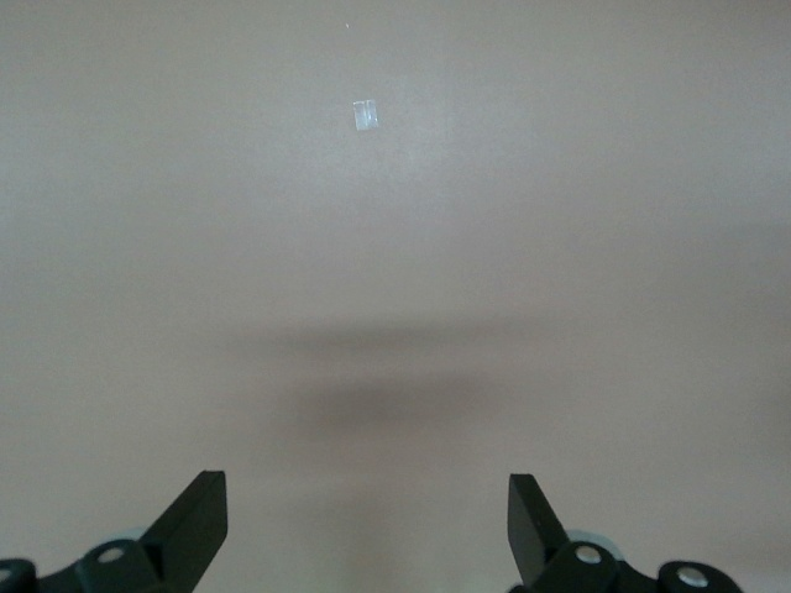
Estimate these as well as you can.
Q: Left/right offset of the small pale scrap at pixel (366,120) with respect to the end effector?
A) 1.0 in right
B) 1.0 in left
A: B) 1.0 in left
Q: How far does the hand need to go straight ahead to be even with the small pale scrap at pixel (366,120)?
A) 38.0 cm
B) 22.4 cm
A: A) 38.0 cm
